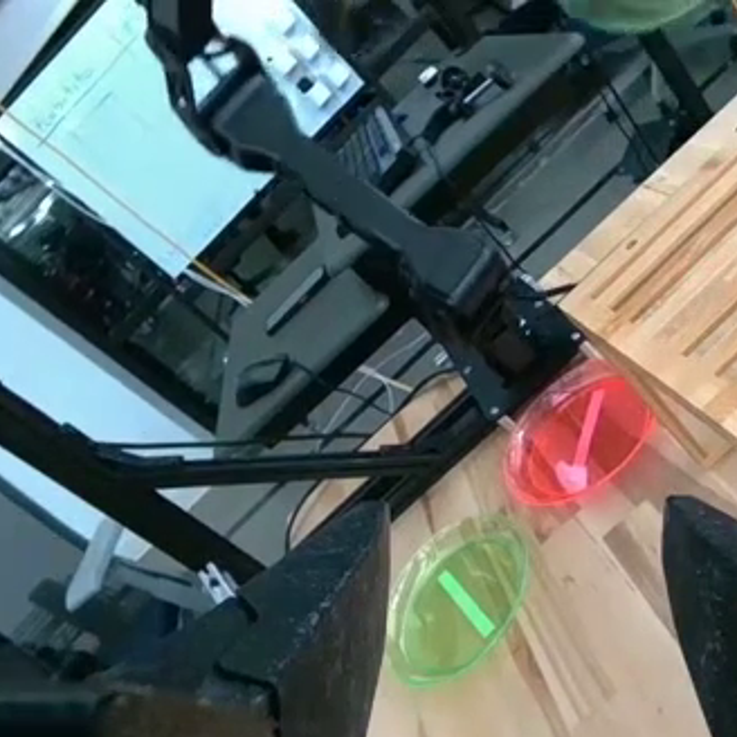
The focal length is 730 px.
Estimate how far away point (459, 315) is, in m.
0.677
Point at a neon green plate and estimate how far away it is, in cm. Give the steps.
Position in the image: (457, 598)
Edges: (396, 668), (517, 529)
Size in pixels = sqrt((517 - 396)^2 + (668 - 529)^2) = 184 px
Actual size: about 15.3 cm
Depth = focal length * actual size / size in pixels = 730 * 15.3 / 184 = 60.7 cm
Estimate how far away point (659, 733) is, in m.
0.416
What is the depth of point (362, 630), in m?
0.086
